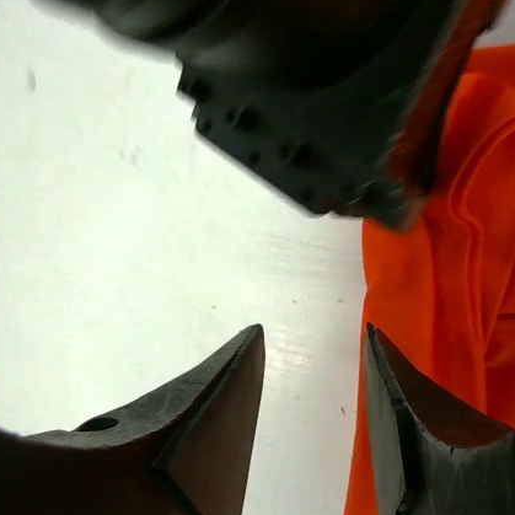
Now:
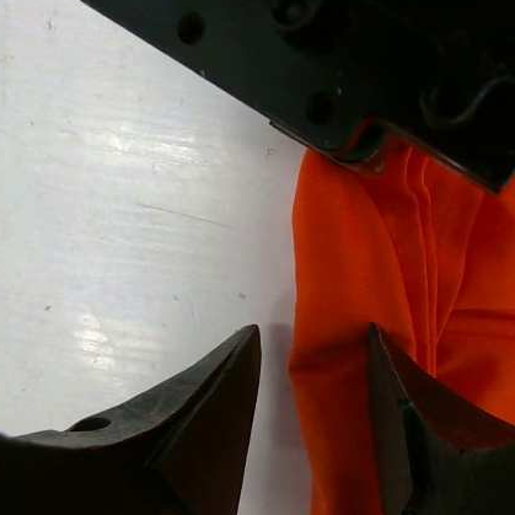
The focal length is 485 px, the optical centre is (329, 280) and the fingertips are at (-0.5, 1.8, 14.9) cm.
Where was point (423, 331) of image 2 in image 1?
[467, 334]
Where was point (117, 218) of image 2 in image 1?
[257, 245]
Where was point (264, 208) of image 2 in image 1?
[355, 235]
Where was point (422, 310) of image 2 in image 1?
[465, 315]
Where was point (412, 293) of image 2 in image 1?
[460, 299]
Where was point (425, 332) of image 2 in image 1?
[470, 335]
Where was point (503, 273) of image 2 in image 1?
out of view
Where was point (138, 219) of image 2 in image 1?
[270, 246]
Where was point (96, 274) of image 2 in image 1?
[243, 284]
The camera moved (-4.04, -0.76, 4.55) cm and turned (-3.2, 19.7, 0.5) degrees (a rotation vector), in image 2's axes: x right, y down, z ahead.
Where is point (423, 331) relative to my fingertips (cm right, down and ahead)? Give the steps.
Match in image 1: (467, 334)
Lens distortion: small
With the camera's turn undone = (467, 334) rotated by (3.2, -19.7, -0.5) degrees = (297, 305)
Shift in x = 297 − 423 = -126 px
Pixels from centre = 297 − 329 = -32 px
Depth = (focal length × move right − pixels from centre × move ahead) / shift = (485 × (-4.04) − (-32) × 4.55) / (-126) = (-1959.4 − (-145.6)) / (-126) = -1813.8 / (-126) = 14.4 cm
Right of the camera = (x − centre x) × depth / focal length = (423 − 329) × 14.4 / 485 = 2.8 cm
Down from the camera = (y − centre y) × depth / focal length = (331 − 280) × 14.4 / 485 = 1.5 cm
From the fingertips = (right, down, depth) − fingertips = (2.8, 1.5, 14.4) − (-0.5, 1.8, 14.9) = (3.3, -0.3, -0.5) cm
Would closing now pinch that exact spot? maybe
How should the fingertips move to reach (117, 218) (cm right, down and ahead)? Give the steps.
Match in image 1: (257, 245)
Lens distortion: small
With the camera's turn undone = (257, 245) rotated by (3.2, -19.7, -0.5) degrees = (68, 213)
Shift in x = 68 − 117 = -49 px
Pixels from centre = 68 − 329 = -261 px
Depth = (focal length × move right − pixels from centre × move ahead) / shift = (485 × (-4.04) − (-261) × 4.55) / (-49) = (-1959.4 − (-1187.55)) / (-49) = -771.85 / (-49) = 15.8 cm
Right of the camera = (x − centre x) × depth / focal length = (117 − 329) × 15.8 / 485 = -6.9 cm
Down from the camera = (y − centre y) × depth / focal length = (218 − 280) × 15.8 / 485 = -2.0 cm
From the fingertips = (right, down, depth) − fingertips = (-6.9, -2.0, 15.8) − (-0.5, 1.8, 14.9) = (-6.4, -3.8, 0.9) cm
Would closing now pinch that exact spot? no
